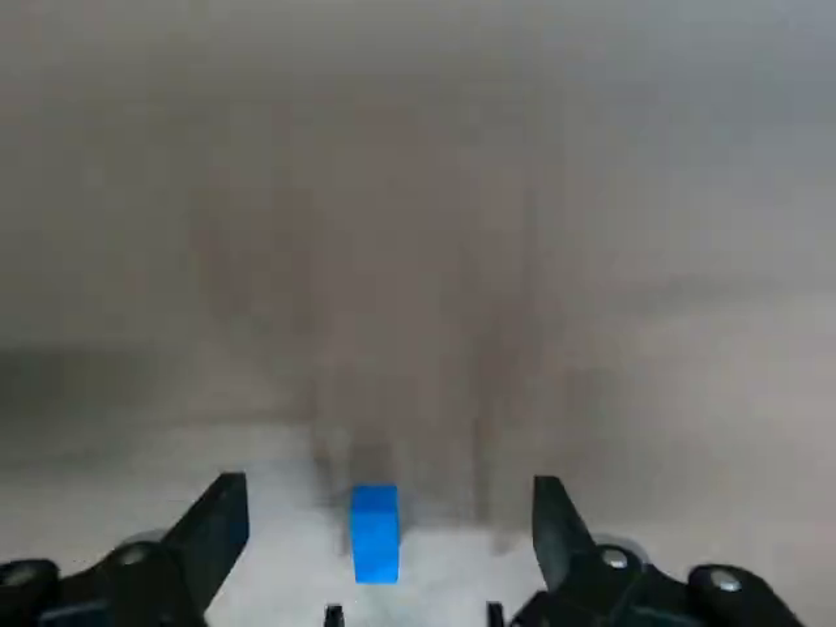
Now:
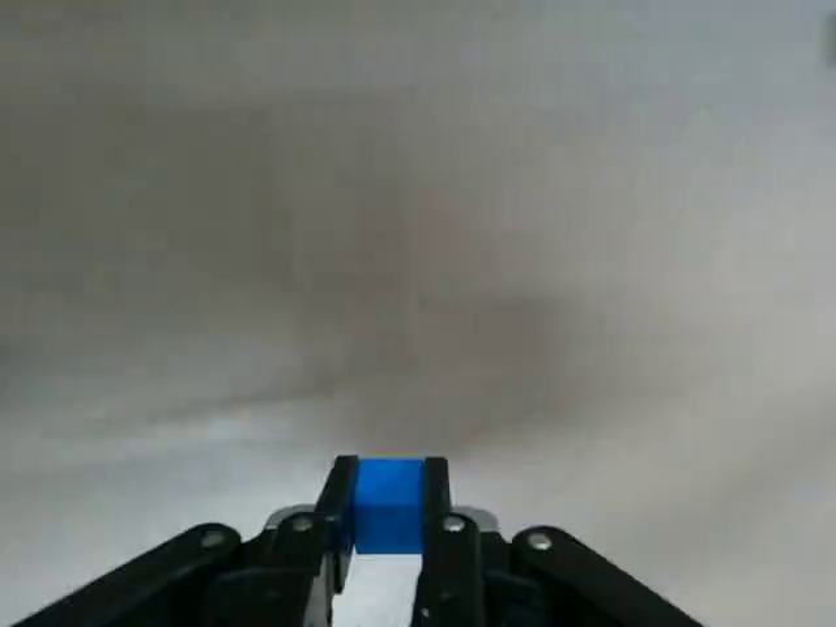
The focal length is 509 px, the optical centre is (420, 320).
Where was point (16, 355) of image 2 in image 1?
[160, 434]
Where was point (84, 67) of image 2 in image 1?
[246, 207]
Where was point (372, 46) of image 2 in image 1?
[488, 189]
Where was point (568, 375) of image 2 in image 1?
[655, 485]
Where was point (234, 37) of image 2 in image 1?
[370, 182]
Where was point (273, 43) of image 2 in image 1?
[402, 187]
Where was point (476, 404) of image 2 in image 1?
hidden
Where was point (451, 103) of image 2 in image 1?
[556, 238]
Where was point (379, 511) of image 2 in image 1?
moved
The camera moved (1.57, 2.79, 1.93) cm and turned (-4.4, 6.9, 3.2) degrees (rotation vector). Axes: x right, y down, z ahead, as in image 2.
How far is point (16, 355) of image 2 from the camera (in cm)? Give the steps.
Match in image 1: (160, 434)
Lens distortion: small
Corrected for the turn = (160, 434) rotated by (4.4, -6.9, -3.2) degrees = (89, 417)
Disparity in x = 89 - 16 = 73 px
Pixels from centre = 89 - 420 = -331 px
Depth = (focal length · move right - pixels from centre · move ahead) / disparity = (509 · 1.57 - (-331) · 1.93) / 73 = (799.13 - (-638.83)) / 73 = 1437.96 / 73 = 19.7 cm
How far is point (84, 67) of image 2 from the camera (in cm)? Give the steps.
Match in image 1: (246, 207)
Lens distortion: small
Corrected for the turn = (246, 207) rotated by (4.4, -6.9, -3.2) degrees = (162, 171)
Disparity in y = 171 - 67 = 104 px
Pixels from centre = 171 - 320 = -149 px
Depth = (focal length · move down - pixels from centre · move ahead) / disparity = (509 · 2.79 - (-149) · 1.93) / 104 = (1420.11 - (-287.57)) / 104 = 1707.68 / 104 = 16.4 cm
